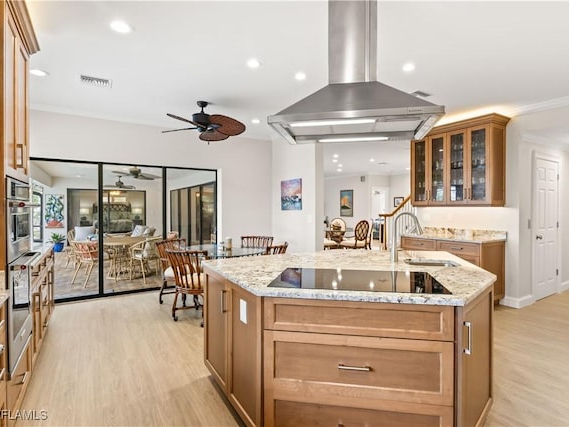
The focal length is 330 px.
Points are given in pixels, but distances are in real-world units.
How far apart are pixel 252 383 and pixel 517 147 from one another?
14.5 ft

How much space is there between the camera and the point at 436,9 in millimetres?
2161

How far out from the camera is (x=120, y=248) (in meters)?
5.13

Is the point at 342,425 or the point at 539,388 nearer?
the point at 342,425

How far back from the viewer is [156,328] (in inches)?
144

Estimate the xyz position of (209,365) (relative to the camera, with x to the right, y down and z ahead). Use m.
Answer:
(-0.55, 1.12, 2.48)

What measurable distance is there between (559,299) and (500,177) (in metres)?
2.05

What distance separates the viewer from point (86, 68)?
10.6 feet

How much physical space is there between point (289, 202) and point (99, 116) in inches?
123

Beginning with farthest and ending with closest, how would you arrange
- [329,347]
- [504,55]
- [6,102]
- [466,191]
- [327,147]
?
1. [327,147]
2. [466,191]
3. [504,55]
4. [6,102]
5. [329,347]

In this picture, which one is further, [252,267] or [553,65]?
[553,65]

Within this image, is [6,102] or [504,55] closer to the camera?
[6,102]

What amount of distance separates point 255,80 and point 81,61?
1581mm

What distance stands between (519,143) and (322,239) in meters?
3.05

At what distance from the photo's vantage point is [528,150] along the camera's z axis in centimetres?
436

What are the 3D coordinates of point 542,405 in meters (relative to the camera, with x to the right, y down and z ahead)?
(1.71, 1.27, 2.13)

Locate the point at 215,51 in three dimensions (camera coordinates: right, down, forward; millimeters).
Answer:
(-582, -1376, 2845)

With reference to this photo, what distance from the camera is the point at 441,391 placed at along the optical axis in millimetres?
1443

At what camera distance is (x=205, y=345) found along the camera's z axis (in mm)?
2564

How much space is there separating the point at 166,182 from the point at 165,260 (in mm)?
1674

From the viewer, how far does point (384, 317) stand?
150 centimetres

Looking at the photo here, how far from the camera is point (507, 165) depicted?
4.31m

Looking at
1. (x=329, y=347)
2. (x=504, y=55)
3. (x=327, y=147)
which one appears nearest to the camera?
(x=329, y=347)
